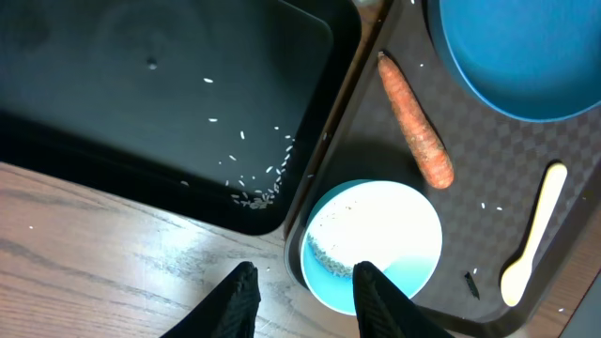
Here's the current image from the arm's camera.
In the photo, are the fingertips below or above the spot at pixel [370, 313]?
Above
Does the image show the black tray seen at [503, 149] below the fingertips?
No
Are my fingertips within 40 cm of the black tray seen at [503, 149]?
Yes
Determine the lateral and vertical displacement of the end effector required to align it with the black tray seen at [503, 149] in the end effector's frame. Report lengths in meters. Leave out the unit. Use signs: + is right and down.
[0.198, 0.042]
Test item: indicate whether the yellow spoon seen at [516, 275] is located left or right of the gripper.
right
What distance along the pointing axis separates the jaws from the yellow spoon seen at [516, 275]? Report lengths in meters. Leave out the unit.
0.174
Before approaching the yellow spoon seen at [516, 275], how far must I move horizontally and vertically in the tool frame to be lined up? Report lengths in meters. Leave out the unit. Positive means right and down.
[0.233, 0.176]
